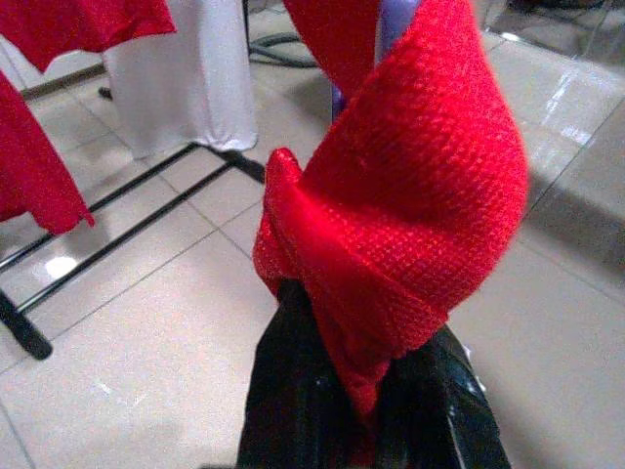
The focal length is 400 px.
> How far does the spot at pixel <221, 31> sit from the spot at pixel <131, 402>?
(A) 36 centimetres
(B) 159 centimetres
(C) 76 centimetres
(C) 76 centimetres
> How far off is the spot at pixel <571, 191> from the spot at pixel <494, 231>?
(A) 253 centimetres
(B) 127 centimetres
(B) 127 centimetres
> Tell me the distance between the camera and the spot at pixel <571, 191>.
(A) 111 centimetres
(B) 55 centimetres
(A) 111 centimetres
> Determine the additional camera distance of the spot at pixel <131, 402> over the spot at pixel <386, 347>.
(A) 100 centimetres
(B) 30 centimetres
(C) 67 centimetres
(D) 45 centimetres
(C) 67 centimetres
